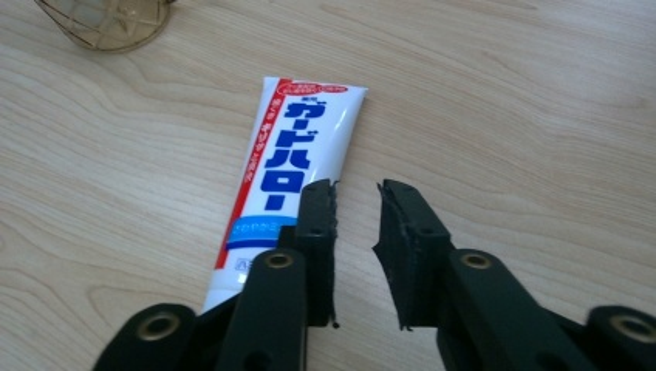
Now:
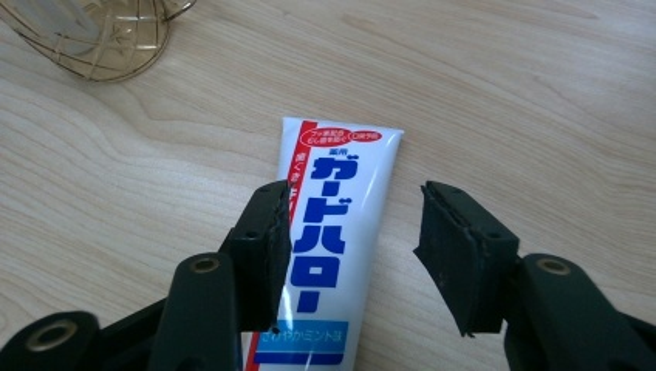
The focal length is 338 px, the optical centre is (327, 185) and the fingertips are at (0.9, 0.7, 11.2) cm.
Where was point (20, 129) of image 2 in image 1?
[30, 88]
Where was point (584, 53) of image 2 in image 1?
[526, 35]
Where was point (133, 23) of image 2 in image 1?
[137, 3]
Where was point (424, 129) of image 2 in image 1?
[387, 90]
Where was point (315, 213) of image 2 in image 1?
[286, 141]
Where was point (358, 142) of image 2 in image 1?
[327, 93]
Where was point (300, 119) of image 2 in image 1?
[279, 77]
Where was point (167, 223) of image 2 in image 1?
[157, 164]
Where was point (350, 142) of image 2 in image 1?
[320, 93]
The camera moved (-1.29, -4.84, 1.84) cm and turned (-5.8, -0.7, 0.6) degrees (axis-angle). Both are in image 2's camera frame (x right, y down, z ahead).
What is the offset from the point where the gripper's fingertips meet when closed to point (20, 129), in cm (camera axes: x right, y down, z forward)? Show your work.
In image 1: (30, 88)
Lens distortion: small
Without the rotation = (30, 88) rotated by (5.8, 0.7, -0.6) degrees = (26, 54)
Shift in y = 54 - 129 = -75 px
Pixels from centre = 54 - 185 = -131 px
Depth = (focal length × move down - pixels from centre × move ahead) / shift = (338 × (-4.84) - (-131) × 1.84) / (-75) = (-1635.92 - (-241.04)) / (-75) = -1394.88 / (-75) = 18.6 cm
Right of the camera ≈ -17.1 cm
Down from the camera ≈ -3.1 cm
Offset = (right, down, depth) - fingertips = (-17.1, -3.1, 18.6) - (0.9, 0.7, 11.2) = (-18.0, -3.8, 7.4) cm
If I closed now, would that point be between the fingertips? no
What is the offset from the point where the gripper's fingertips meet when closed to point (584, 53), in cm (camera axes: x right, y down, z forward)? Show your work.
In image 1: (526, 35)
Lens distortion: small
Without the rotation = (526, 35) rotated by (5.8, 0.7, -0.6) degrees = (541, -12)
Shift in y = -12 - 53 = -65 px
Pixels from centre = -12 - 185 = -197 px
Depth = (focal length × move down - pixels from centre × move ahead) / shift = (338 × (-4.84) - (-197) × 1.84) / (-65) = (-1635.92 - (-362.48)) / (-65) = -1273.44 / (-65) = 19.6 cm
Right of the camera ≈ 15.1 cm
Down from the camera ≈ -7.8 cm
Offset = (right, down, depth) - fingertips = (15.1, -7.8, 19.6) - (0.9, 0.7, 11.2) = (14.2, -8.5, 8.4) cm
If I closed now, would that point be between the fingertips? no
